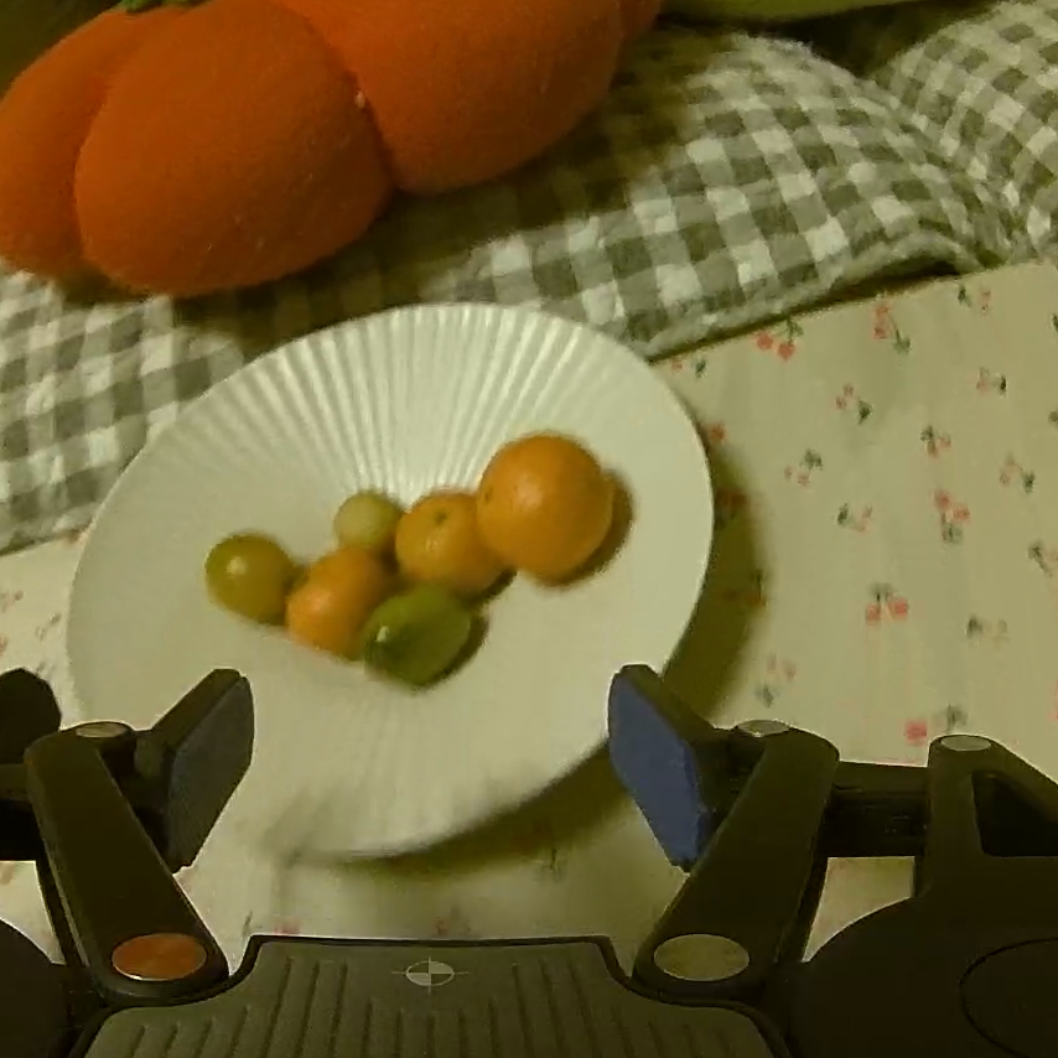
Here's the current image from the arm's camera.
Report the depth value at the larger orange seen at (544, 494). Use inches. 10 inches
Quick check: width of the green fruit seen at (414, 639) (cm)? 3 centimetres
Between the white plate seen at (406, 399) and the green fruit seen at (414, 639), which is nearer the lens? The green fruit
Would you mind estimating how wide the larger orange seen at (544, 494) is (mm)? 40 millimetres
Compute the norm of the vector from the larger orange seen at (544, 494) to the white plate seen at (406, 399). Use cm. 10 centimetres
